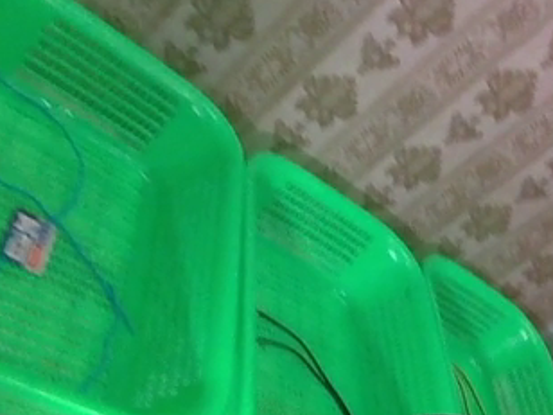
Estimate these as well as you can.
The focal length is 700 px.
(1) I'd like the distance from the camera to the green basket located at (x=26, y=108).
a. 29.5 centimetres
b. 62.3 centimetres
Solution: b. 62.3 centimetres
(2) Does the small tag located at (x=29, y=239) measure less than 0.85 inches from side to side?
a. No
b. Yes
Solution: a. No
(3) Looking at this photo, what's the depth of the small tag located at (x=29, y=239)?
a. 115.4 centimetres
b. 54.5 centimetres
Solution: b. 54.5 centimetres
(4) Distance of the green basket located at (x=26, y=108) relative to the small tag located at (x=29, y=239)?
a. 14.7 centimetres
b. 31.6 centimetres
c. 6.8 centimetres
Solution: a. 14.7 centimetres
